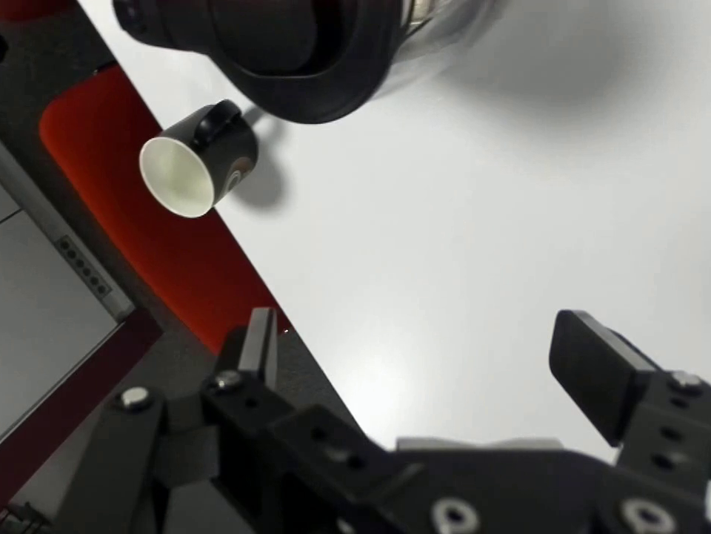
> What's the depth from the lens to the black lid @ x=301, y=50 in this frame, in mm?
216 millimetres.
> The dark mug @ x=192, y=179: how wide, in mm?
82 millimetres
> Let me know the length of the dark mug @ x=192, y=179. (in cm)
Somewhere around 12.6 centimetres.
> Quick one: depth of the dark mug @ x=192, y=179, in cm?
The dark mug @ x=192, y=179 sits about 54.6 centimetres away.
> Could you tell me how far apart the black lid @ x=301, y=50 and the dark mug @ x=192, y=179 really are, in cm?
It's about 35.4 centimetres.
